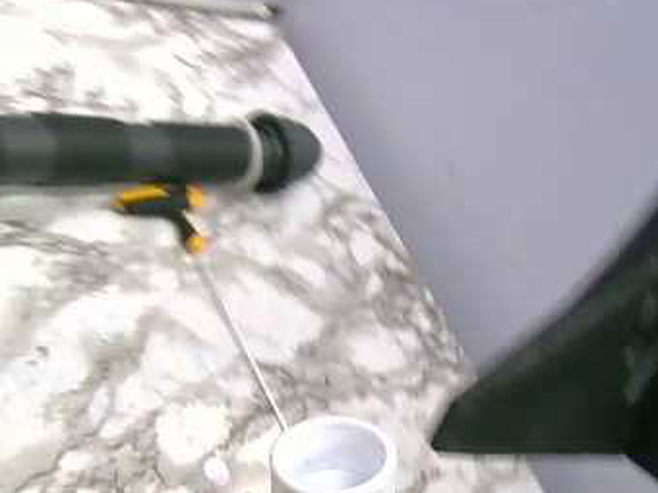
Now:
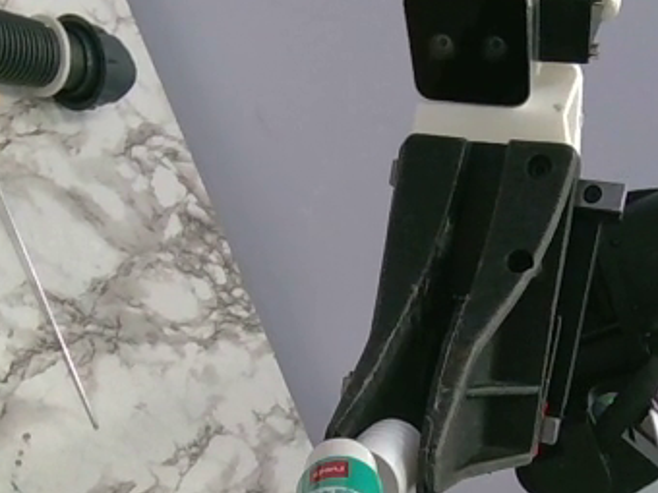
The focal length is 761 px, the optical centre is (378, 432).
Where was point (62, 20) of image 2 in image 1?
[252, 120]
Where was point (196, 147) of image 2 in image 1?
[390, 206]
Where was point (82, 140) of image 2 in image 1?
[281, 220]
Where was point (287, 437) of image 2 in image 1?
[508, 474]
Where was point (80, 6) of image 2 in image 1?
[272, 104]
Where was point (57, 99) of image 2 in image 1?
[255, 188]
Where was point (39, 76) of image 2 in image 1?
[235, 173]
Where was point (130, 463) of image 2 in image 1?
out of view
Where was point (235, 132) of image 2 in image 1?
[424, 184]
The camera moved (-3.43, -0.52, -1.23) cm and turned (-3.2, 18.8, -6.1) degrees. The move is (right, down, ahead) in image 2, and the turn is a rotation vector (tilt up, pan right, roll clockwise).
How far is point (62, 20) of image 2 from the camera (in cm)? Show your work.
Match in image 1: (252, 120)
Lens distortion: too large to triangulate
Estimated depth ≈ 57.7 cm
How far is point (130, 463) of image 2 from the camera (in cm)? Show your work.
Match in image 1: out of view, so can't triangulate
Estimated depth ≈ 58.4 cm
